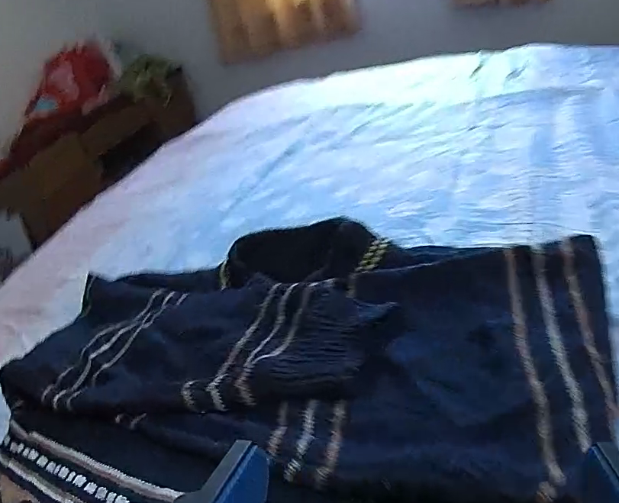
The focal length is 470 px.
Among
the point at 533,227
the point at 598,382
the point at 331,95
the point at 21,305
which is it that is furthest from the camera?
the point at 331,95

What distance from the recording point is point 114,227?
0.734 m

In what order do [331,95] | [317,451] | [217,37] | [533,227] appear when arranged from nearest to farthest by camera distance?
[317,451]
[533,227]
[331,95]
[217,37]

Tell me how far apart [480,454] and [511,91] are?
69.1 centimetres

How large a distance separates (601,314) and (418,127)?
47.6 centimetres

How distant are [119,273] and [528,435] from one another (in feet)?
1.724

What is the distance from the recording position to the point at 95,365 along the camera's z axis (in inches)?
13.52

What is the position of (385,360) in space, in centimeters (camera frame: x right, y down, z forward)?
(4.1, 6.0, 25.0)

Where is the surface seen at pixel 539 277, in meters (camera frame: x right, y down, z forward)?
(0.135, 0.013, 0.252)

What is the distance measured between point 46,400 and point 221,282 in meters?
0.188

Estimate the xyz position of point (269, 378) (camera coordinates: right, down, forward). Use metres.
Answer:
(-0.025, 0.074, 0.270)

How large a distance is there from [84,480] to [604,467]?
30.2 cm

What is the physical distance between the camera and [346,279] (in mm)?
322

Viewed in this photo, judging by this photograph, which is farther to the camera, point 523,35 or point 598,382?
point 523,35

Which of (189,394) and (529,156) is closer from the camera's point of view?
(189,394)

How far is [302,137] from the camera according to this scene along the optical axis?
77.5cm

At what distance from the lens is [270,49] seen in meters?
2.149

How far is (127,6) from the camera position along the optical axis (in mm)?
2374

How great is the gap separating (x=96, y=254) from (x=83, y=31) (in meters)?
2.486

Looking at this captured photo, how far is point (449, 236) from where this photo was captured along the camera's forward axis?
36.6cm

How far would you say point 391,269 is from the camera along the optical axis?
0.312 metres

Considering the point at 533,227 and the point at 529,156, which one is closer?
the point at 533,227

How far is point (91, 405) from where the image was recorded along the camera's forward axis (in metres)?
0.308
